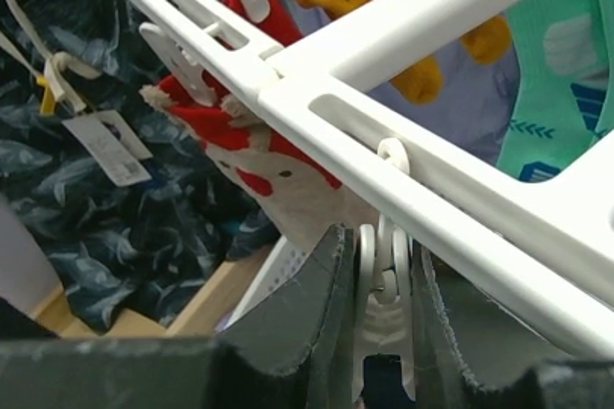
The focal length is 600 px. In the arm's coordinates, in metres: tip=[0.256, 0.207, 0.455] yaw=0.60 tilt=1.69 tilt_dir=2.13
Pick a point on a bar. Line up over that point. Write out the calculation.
Bar: pixel (475, 241)
Going straight down, the gripper lands at: (384, 241)
Gap right in the image ≈ 0.027 m
Gap up in the image ≈ -0.028 m
Image right, in the arm's axes = (cos(yaw), sin(yaw)) = (cos(0.60), sin(0.60)) = (0.825, 0.565)
Image up, in the arm's axes = (-sin(yaw), cos(yaw)) = (-0.565, 0.825)
Move = gap right · image right + gap up · image up = 0.027 · (0.825, 0.565) + (-0.028) · (-0.565, 0.825) = (0.038, -0.008) m
Target = tip + move = (0.256, 0.207) + (0.038, -0.008) = (0.294, 0.199) m
Distance to move = √(0.038² + (-0.008)²) = 0.039 m
Lined up before the move (within 0.02 m)? 0.039 ≥ 0.02, so no
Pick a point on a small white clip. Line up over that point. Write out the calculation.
Small white clip: pixel (385, 288)
Going straight down, the gripper lands at: (384, 241)
Gap right in the image ≈ 0.003 m
Gap up in the image ≈ -0.022 m
Image right, in the arm's axes = (cos(yaw), sin(yaw)) = (cos(0.60), sin(0.60)) = (0.825, 0.565)
Image up, in the arm's axes = (-sin(yaw), cos(yaw)) = (-0.565, 0.825)
Move = gap right · image right + gap up · image up = 0.003 · (0.825, 0.565) + (-0.022) · (-0.565, 0.825) = (0.015, -0.016) m
Target = tip + move = (0.256, 0.207) + (0.015, -0.016) = (0.271, 0.191) m
Distance to move = √(0.015² + (-0.016)²) = 0.022 m
Lined up before the move (within 0.02 m)? 0.022 ≥ 0.02, so no
